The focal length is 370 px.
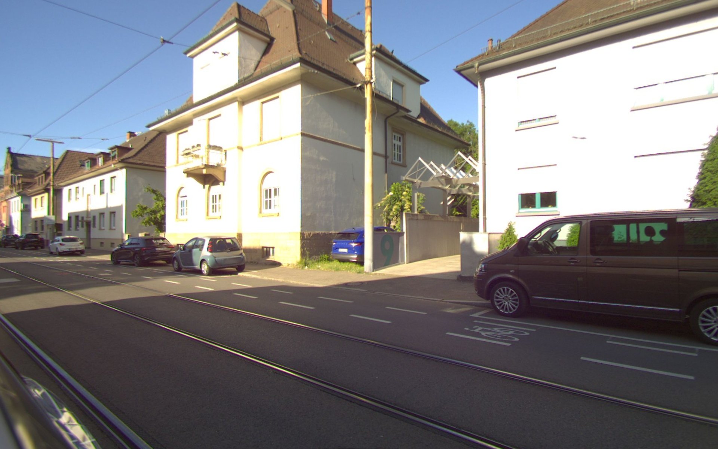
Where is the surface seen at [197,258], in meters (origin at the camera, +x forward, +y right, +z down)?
(14.55, -6.08, 1.33)

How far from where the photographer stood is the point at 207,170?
740 inches

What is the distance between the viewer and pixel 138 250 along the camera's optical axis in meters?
18.2

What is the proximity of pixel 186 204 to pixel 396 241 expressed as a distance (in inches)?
593

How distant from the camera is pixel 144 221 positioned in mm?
30543

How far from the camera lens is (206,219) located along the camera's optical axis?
20359 mm

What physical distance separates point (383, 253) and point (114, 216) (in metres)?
27.9

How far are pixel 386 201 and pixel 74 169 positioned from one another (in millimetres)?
50412

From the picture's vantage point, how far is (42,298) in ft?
29.2

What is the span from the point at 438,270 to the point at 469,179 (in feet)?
12.0

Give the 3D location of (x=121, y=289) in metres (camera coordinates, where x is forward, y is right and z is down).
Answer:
(10.35, -6.44, 1.79)

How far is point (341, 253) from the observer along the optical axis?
51.6 feet

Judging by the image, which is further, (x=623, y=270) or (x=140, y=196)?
(x=140, y=196)

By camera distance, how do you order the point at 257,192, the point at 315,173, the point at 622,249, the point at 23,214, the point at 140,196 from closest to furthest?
1. the point at 622,249
2. the point at 315,173
3. the point at 257,192
4. the point at 140,196
5. the point at 23,214

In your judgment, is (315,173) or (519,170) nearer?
(519,170)

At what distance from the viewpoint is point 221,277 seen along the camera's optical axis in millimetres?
14748

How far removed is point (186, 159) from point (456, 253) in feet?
49.4

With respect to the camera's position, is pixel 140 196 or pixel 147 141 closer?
pixel 140 196

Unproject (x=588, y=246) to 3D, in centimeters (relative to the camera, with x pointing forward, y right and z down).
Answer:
(623, 393, 38)

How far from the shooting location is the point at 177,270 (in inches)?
620

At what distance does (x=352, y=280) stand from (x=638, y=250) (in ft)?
27.2

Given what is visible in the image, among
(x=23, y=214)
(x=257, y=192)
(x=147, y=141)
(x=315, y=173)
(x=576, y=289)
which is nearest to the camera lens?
(x=576, y=289)

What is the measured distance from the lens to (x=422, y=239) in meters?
16.3
